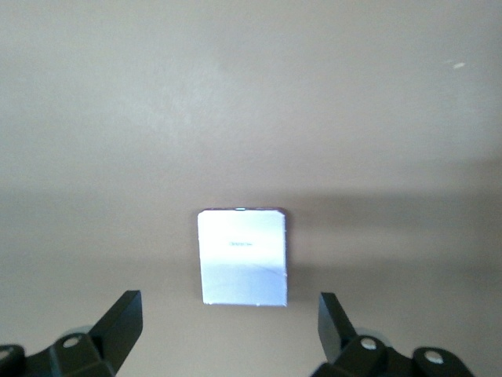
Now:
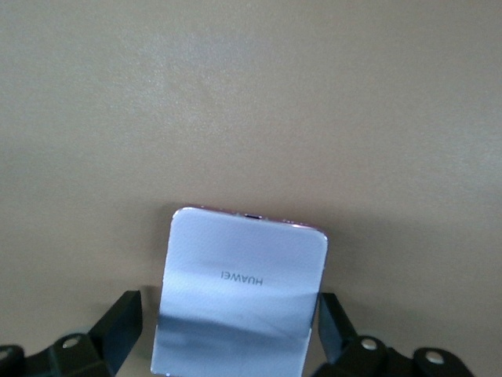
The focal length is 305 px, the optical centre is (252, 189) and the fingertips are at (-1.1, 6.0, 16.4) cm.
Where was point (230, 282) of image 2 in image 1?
[234, 247]
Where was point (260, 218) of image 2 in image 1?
[247, 208]
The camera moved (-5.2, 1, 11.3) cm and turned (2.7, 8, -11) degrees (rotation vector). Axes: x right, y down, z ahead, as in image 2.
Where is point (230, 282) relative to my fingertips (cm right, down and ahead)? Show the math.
Same point in image 1: (234, 247)
Lens distortion: small
Without the rotation = (234, 247) rotated by (-2.7, -8, 11) degrees = (178, 255)
Disparity in x = 178 - 230 = -52 px
Pixels from centre = 178 - 252 = -74 px
Depth = (focal length * move right - pixels from centre * move ahead) / disparity = (305 * (-5.2) - (-74) * 11.3) / (-52) = (-1586 - (-836.2)) / (-52) = -749.8 / (-52) = 14.4 cm
Right of the camera = (x - centre x) * depth / focal length = (230 - 252) * 14.4 / 305 = -1.0 cm
Down from the camera = (y - centre y) * depth / focal length = (282 - 189) * 14.4 / 305 = 4.4 cm
Offset = (right, down, depth) - fingertips = (-1.0, 4.4, 14.4) - (-1.1, 6.0, 16.4) = (0.1, -1.6, -2.0) cm
Would the fingertips close on that exact spot? maybe
